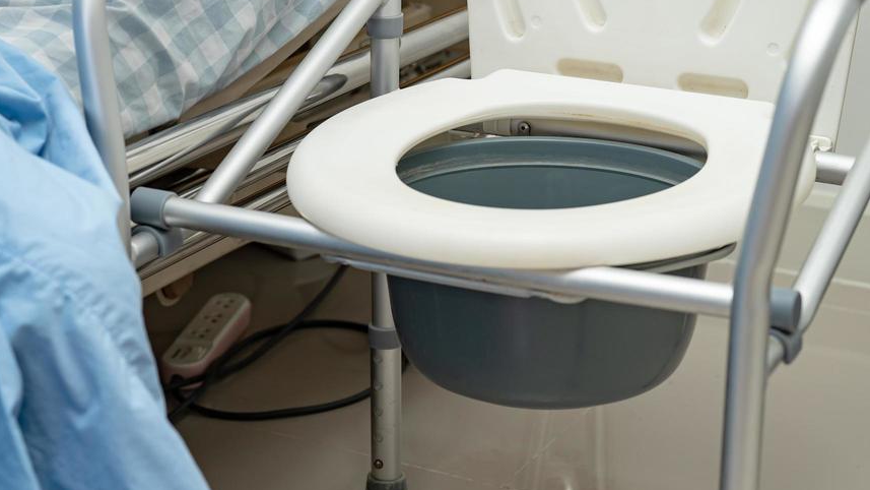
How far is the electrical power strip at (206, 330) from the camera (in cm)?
195.5
